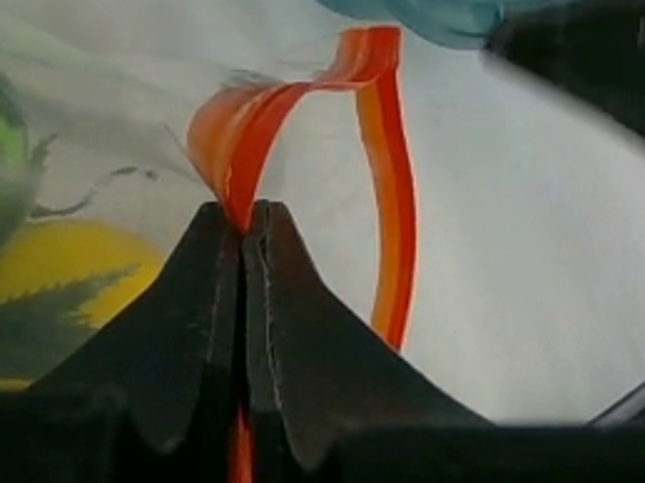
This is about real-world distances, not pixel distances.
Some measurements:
Going straight from the spot at pixel <559, 270> to the spot at pixel <290, 46> covers 209mm.
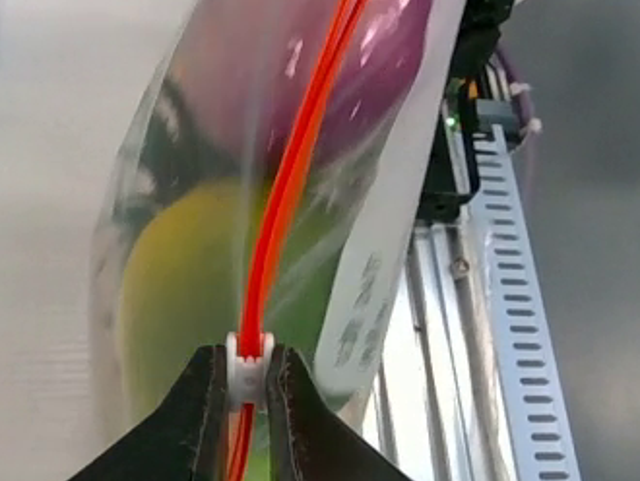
Going straight from the slider at <251, 353> to the spot at pixel <334, 171> covers 45mm.
